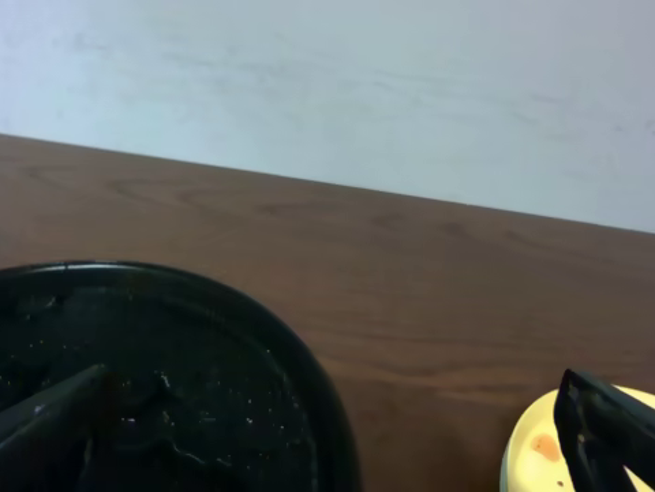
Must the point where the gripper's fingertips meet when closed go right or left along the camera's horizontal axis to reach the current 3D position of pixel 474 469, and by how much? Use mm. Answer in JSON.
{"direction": "right", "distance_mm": 89}

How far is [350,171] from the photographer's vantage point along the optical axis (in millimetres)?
606

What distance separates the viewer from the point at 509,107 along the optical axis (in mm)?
545

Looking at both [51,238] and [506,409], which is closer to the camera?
[506,409]

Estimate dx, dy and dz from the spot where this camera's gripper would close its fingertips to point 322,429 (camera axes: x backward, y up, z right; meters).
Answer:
(-0.180, -0.079, -0.004)

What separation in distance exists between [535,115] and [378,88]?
0.199 metres

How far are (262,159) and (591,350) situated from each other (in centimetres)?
44.5

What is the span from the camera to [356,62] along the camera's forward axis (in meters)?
0.534

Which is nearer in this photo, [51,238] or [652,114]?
[51,238]

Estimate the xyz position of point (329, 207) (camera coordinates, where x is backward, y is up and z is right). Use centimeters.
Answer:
(-55.6, 4.9, 0.3)

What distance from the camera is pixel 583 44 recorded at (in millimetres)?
502

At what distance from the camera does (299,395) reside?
0.298 m

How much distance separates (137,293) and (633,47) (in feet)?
1.935

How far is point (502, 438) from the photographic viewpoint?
290 millimetres

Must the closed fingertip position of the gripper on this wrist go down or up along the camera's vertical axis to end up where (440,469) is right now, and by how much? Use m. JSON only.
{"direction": "down", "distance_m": 0.101}

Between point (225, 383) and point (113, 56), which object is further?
point (113, 56)

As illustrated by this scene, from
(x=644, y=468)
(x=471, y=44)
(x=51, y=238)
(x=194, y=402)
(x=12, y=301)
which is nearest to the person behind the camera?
(x=644, y=468)

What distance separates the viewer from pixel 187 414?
0.910 ft

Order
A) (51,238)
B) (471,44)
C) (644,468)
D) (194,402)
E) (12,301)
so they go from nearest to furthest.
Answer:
(644,468), (194,402), (12,301), (51,238), (471,44)

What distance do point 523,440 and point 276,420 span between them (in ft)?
0.493

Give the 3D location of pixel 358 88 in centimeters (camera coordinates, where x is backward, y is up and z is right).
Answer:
(-54.9, 19.6, 3.8)

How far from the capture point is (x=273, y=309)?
376mm

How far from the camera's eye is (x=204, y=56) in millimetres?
548

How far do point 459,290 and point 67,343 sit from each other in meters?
0.336

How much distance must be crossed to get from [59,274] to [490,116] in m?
0.501

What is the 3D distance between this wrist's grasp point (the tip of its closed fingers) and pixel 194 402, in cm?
22.0

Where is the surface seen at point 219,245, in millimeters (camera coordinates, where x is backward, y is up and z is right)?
(-452, 1, -110)
